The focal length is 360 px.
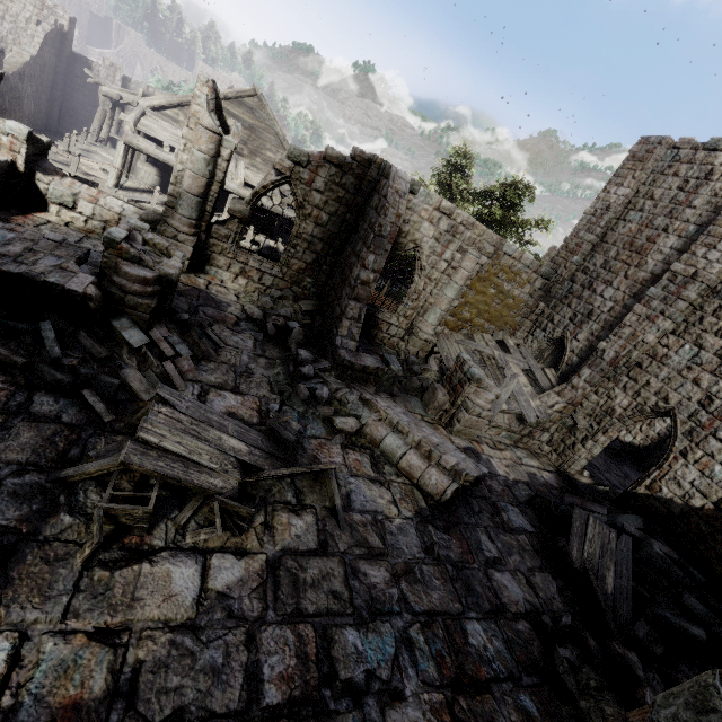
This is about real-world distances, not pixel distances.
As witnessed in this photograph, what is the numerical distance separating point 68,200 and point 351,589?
13.0 m

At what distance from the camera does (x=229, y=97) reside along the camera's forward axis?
16828 millimetres

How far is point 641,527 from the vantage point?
1026 cm

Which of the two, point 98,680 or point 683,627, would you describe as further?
point 683,627

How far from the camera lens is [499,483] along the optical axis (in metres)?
10.7

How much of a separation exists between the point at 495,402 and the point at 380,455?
20.8 feet

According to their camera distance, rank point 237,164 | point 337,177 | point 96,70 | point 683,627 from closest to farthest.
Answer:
point 683,627
point 337,177
point 237,164
point 96,70

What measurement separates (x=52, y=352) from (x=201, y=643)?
17.3 ft

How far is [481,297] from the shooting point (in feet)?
52.3

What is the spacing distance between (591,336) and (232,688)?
613 inches

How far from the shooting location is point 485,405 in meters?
11.4

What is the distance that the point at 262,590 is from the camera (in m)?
5.08

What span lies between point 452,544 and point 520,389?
8.30 m

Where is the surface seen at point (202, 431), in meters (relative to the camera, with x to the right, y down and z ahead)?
(-2.61, 1.16, 5.95)

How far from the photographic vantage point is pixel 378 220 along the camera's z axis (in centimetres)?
1057

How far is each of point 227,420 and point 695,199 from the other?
16.7 m

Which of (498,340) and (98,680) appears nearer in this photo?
(98,680)

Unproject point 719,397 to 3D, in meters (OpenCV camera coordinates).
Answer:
(10.44, 1.07, 10.52)

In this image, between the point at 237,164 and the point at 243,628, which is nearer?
the point at 243,628

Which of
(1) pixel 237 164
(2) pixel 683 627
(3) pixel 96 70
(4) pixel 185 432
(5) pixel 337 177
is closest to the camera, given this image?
(4) pixel 185 432

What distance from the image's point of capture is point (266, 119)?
58.2 ft

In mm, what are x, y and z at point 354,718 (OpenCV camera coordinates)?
(-76, 4366, 4414)

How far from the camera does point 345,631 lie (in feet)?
17.0
